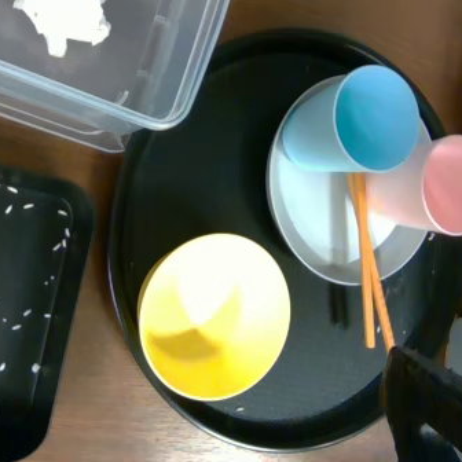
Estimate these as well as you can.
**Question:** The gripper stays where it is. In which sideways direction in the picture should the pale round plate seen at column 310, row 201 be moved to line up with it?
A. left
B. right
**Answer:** A.

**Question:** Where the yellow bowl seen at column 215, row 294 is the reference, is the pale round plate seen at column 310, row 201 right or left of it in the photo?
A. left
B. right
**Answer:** B.

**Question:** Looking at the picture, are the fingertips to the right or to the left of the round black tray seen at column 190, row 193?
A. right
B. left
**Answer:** B.

